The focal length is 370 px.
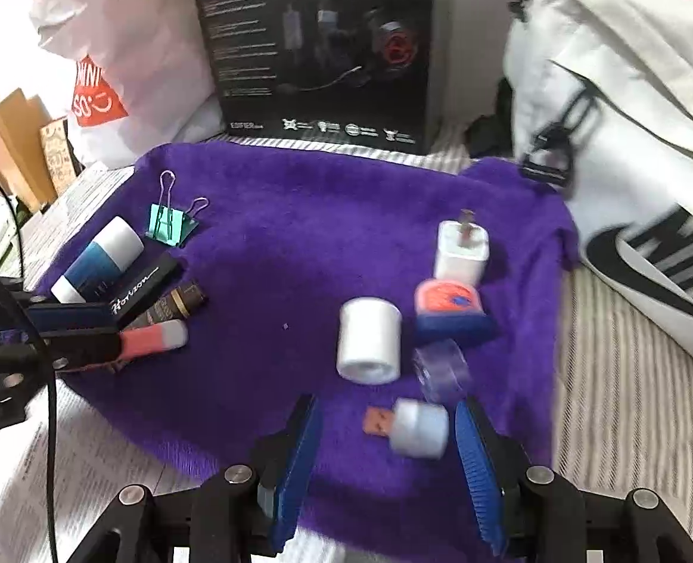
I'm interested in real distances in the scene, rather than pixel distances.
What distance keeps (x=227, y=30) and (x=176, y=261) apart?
0.210 m

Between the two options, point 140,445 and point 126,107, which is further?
point 126,107

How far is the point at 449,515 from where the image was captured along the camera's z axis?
0.130 meters

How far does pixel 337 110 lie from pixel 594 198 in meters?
0.220

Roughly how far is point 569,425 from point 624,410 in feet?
0.127

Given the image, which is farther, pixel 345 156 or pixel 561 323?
pixel 345 156

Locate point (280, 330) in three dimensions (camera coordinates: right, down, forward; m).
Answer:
(-0.037, 0.027, 0.199)

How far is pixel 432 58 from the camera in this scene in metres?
0.235

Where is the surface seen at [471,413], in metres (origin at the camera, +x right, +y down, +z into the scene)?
(0.037, 0.040, 0.100)

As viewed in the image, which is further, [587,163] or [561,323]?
[561,323]

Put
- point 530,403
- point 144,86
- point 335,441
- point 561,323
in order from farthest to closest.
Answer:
point 144,86 → point 561,323 → point 335,441 → point 530,403

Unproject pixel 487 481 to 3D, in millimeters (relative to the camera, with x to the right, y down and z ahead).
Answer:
(33, 48, 73)

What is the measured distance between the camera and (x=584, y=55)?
136 mm

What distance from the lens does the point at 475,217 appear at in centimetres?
21.8

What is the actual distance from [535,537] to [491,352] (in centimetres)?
13.1

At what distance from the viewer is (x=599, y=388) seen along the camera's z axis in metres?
0.160

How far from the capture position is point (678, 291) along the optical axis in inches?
5.54

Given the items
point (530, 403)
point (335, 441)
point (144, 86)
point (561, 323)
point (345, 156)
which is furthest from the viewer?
point (144, 86)

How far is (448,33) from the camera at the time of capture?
0.266 meters

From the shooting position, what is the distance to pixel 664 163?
0.410 ft

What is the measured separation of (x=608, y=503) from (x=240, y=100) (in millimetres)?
385

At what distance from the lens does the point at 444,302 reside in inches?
6.93

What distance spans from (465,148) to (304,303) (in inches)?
8.54
